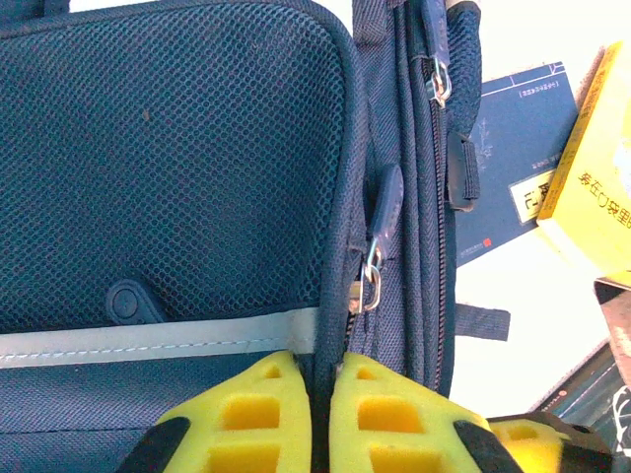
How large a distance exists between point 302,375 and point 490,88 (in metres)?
0.320

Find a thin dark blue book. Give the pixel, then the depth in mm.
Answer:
(513,148), 324 mm

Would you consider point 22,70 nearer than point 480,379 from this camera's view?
Yes

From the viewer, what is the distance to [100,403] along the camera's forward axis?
108mm

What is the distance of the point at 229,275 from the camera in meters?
0.106

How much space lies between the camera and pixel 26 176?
0.374 ft

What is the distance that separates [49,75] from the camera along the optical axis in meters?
0.111

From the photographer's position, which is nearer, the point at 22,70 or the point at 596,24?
the point at 22,70

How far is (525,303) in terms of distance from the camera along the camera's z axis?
322 millimetres

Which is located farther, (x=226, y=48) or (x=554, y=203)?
(x=554, y=203)

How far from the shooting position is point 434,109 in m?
0.114

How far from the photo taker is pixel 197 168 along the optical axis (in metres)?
0.108

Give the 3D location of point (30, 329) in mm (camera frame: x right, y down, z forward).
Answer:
(-85, 28, 112)

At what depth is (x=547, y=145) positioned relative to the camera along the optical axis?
339 millimetres

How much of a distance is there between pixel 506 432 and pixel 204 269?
0.428ft

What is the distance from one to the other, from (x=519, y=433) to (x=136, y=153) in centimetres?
16.7

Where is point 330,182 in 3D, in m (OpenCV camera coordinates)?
(0.004, -0.012, 0.090)

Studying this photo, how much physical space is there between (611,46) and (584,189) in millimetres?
157
